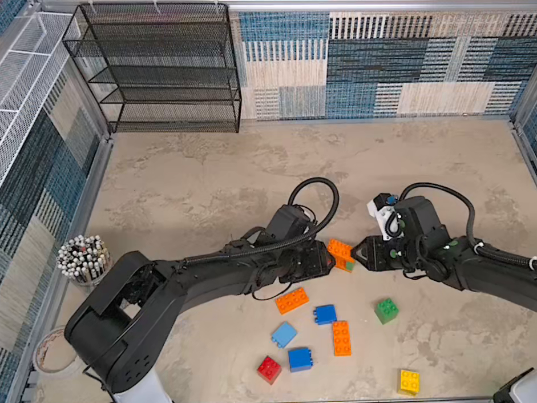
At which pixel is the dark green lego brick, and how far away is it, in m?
(387, 310), 0.858 m
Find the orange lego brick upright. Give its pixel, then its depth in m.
(341, 342), 0.849 m
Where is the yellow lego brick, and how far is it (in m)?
(410, 383), 0.772 m
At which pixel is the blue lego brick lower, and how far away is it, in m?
(301, 358), 0.821 m
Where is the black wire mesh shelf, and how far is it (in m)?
(150, 67), 1.120 m
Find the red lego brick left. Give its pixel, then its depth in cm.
(269, 370), 78.8 cm
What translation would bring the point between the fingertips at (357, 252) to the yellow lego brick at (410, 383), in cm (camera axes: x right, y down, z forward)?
7.5, 20.5, -14.0
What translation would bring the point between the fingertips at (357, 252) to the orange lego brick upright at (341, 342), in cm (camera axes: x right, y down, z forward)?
-4.0, 16.3, -6.2
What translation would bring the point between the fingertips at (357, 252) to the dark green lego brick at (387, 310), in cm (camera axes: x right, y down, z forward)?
5.1, 10.3, -5.3
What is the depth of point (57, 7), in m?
0.941
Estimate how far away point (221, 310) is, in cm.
89.8
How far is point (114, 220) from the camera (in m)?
1.042
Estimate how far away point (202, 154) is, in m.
1.172
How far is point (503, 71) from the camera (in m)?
1.157
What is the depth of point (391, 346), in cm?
85.1
